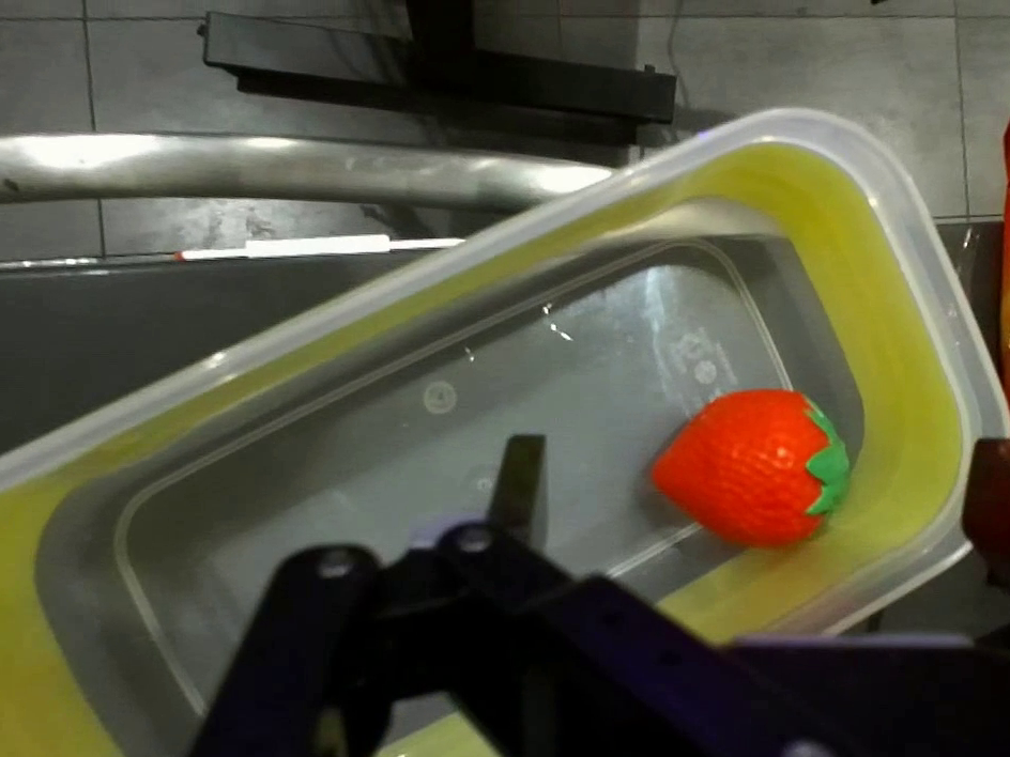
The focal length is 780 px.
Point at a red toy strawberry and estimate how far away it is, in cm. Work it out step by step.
Pixel: (748, 468)
Opposite edges: (698, 414), (823, 521)
Apparent span = √((823 − 698)² + (521 − 414)²) = 165 px
Actual span ≈ 4.2 cm
Distance from the camera = focal length × actual span ÷ apparent span = 780 × 4.2 ÷ 165 = 19.9 cm
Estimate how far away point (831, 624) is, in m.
0.18
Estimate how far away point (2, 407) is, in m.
0.21
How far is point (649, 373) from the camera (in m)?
0.23
